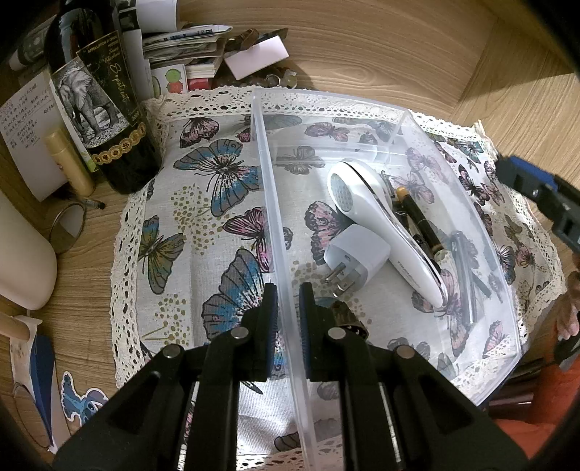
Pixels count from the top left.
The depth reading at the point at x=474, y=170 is 28.8 cm.
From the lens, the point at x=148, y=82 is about 15.0 cm away.
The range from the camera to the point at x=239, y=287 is 15.2 cm.
